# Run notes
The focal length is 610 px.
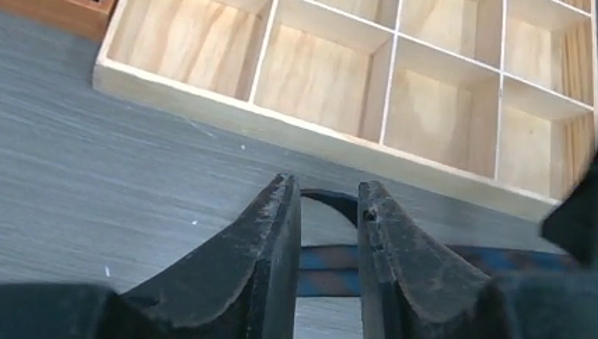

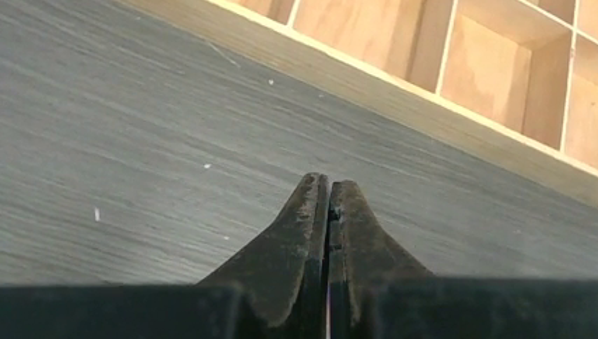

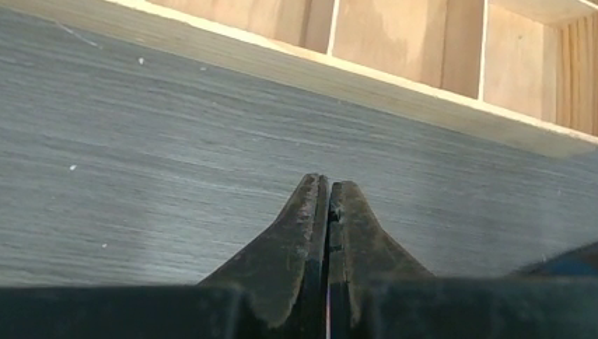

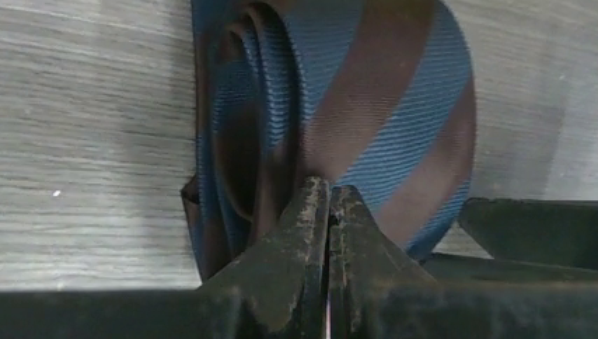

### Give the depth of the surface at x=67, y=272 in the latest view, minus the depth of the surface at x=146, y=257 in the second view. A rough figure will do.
-16 cm

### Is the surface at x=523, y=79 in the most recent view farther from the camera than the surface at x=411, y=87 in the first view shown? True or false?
false

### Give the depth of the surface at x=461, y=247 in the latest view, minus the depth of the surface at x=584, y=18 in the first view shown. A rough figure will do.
-33 cm

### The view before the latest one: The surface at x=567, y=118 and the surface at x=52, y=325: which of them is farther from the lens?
the surface at x=567, y=118

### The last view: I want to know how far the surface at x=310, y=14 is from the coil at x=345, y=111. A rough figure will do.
3 cm

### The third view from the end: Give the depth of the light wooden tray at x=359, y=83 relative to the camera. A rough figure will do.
39 cm

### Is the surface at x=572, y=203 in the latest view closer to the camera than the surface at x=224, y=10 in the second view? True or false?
true

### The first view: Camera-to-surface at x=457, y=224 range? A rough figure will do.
53 cm

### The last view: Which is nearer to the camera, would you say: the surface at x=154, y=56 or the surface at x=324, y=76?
the surface at x=324, y=76

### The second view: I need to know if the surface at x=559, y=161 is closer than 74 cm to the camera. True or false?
true

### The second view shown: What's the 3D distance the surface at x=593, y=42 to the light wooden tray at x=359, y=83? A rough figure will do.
21 cm

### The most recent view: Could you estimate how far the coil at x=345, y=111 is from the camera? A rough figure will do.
15 cm

